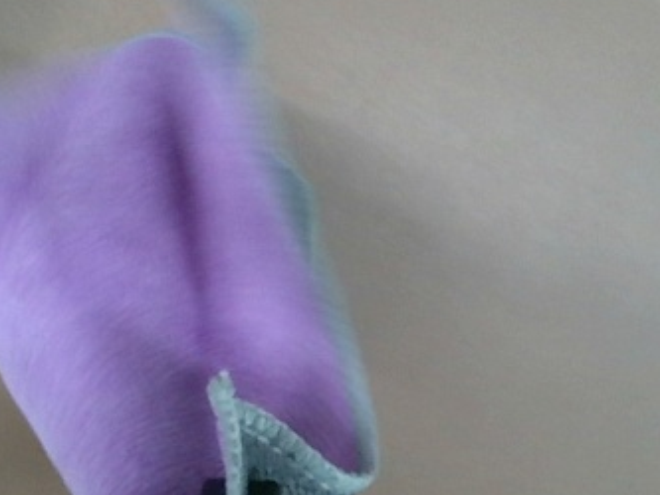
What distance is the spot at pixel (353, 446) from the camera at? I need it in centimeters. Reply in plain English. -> Close to 17.7 centimetres.
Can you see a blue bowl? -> No.
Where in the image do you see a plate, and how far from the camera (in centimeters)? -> I can't find the plate in this picture.
